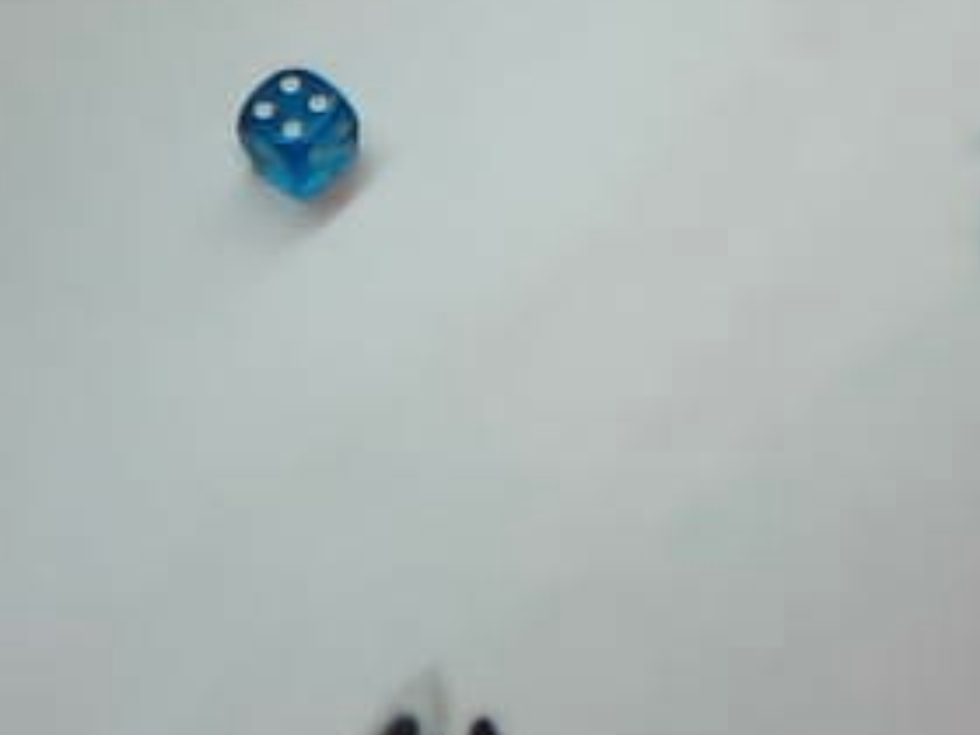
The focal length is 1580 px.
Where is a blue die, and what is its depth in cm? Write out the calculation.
Position in the image: (299, 124)
Endpoints: (256, 90), (340, 174)
Apparent size = sqrt((340 - 256)^2 + (174 - 90)^2) = 119 px
Real size ≈ 1.5 cm
Distance = focal length * real size / apparent size = 1580 * 1.5 / 119 = 19.9 cm
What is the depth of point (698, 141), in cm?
21.2
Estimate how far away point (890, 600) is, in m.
0.179
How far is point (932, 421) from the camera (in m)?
0.191
